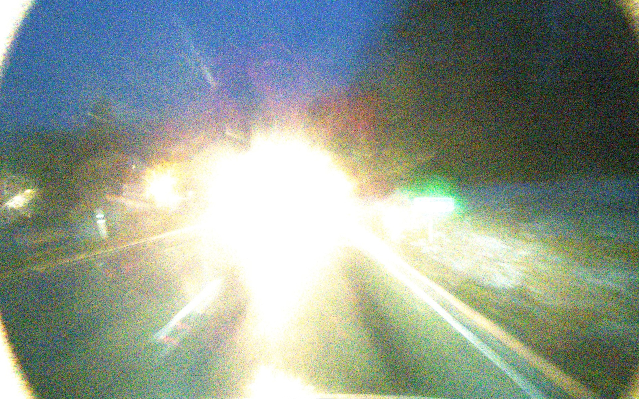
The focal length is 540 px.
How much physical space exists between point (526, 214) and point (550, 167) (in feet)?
12.2

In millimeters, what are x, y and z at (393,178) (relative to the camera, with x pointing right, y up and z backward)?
(2015, 499, -15673)

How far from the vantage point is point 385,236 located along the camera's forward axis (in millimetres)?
17861

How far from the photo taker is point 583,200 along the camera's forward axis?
9975 mm

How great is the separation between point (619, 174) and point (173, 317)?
9.39 m

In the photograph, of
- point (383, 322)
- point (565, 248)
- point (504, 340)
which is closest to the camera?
point (504, 340)

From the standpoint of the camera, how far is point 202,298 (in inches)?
315

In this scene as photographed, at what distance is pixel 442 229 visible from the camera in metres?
15.5

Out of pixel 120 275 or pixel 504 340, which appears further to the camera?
pixel 120 275

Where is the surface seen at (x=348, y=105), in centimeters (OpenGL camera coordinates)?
(298, 1055, -6582)

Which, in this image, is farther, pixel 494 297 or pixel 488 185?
pixel 488 185

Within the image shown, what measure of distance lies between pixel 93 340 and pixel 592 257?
6676 mm

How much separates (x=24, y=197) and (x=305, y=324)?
6495cm

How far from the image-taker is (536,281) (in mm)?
8132

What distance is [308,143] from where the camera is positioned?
217ft

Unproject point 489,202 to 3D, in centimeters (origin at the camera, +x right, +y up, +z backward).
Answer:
(465, -16, -1515)

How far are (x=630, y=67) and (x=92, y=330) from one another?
451 inches

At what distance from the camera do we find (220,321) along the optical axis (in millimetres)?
6542

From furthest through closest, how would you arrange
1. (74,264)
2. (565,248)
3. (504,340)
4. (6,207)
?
(6,207) > (74,264) > (565,248) > (504,340)

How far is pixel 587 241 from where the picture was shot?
8.37 meters

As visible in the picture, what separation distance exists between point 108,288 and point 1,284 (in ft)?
6.37

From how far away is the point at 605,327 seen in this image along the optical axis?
6.07 meters
